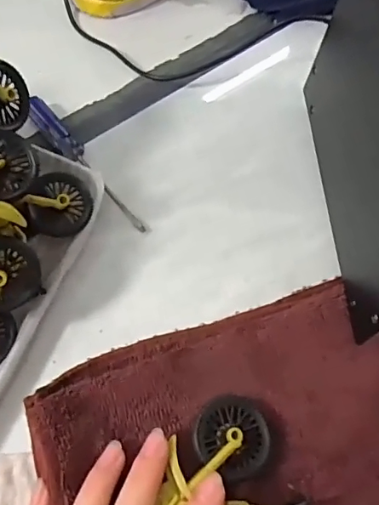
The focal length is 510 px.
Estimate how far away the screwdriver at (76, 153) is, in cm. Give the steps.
Opposite edges: (30, 99), (142, 232)
Real span parallel to the image plane ~ 11.0 cm
Span in the image = sqrt((142 - 30)**2 + (232 - 99)**2) = 174 px
Depth = focal length * real span / span in the image = 510 * 11.0 / 174 = 32.2 cm
